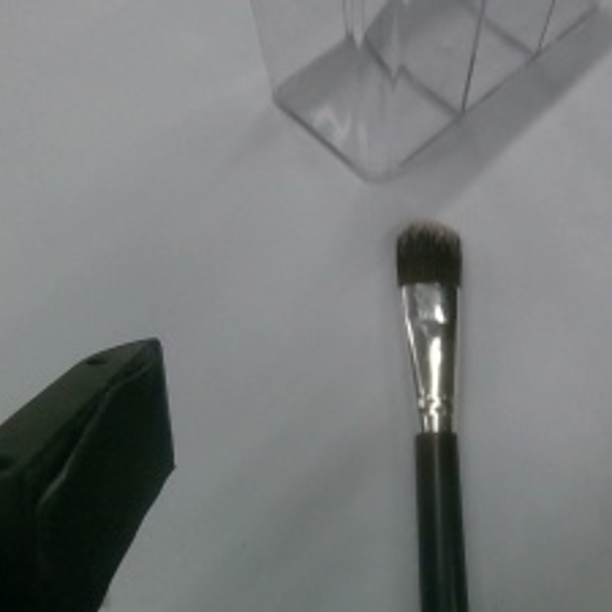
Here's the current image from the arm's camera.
The silver ferrule at pixel [428, 297] appears at a camera distance of 7 inches.
The thin brush at pixel [428, 243] is at a depth of 7 inches.
The span of the silver ferrule at pixel [428, 297] along its longest direction is 2 inches.
